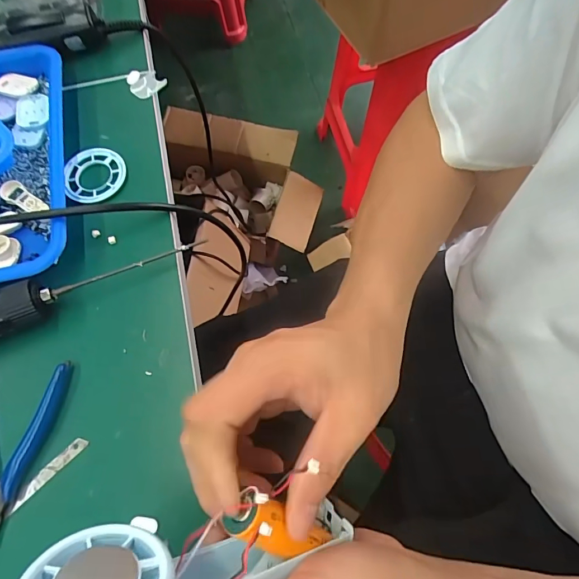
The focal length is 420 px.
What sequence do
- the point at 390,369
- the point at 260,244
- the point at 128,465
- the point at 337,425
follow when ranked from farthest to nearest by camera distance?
the point at 260,244 > the point at 128,465 > the point at 390,369 > the point at 337,425

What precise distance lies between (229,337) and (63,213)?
13.03 inches

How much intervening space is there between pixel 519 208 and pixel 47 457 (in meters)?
0.369

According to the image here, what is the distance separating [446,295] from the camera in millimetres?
460

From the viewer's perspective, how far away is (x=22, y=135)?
0.388m

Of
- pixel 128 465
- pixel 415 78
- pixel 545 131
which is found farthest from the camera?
pixel 415 78

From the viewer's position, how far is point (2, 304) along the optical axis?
30.5 centimetres

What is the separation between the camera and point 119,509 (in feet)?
0.929

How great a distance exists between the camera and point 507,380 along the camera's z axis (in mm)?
353

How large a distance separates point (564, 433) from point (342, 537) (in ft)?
0.619

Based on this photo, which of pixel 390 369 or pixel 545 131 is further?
pixel 545 131

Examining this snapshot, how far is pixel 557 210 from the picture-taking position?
24.3 centimetres

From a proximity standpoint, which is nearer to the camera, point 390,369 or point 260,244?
point 390,369

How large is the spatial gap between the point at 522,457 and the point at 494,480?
40 millimetres

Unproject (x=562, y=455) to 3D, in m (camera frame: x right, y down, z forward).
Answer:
(0.202, 0.122, 0.313)

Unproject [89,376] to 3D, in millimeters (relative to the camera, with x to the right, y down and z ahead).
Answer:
(-151, 66, 316)

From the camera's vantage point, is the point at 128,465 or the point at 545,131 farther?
the point at 128,465

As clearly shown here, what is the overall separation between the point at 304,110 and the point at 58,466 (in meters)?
1.408

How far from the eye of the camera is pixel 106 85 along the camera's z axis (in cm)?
42.4

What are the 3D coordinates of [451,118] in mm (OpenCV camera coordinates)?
(126, -134, 322)

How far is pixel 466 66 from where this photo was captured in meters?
0.305

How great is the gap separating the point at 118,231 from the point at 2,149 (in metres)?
0.122

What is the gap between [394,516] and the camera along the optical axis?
394 millimetres
